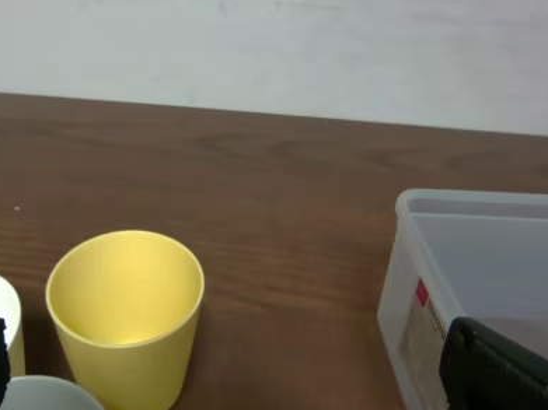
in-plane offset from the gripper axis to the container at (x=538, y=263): 8 inches right, 4 inches down.
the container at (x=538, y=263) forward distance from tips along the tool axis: 7 inches.
